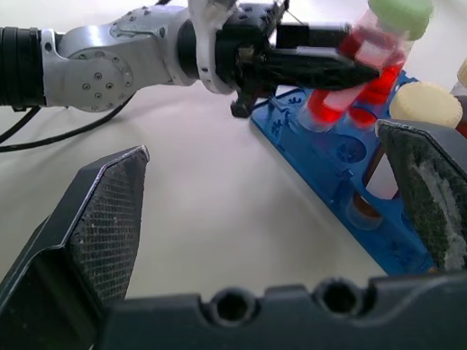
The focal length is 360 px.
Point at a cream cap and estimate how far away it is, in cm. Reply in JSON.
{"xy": [419, 101], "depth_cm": 18.5}
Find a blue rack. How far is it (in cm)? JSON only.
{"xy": [331, 160], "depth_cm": 25.0}
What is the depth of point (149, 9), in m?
0.256
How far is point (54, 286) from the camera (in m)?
0.061
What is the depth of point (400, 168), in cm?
9.0
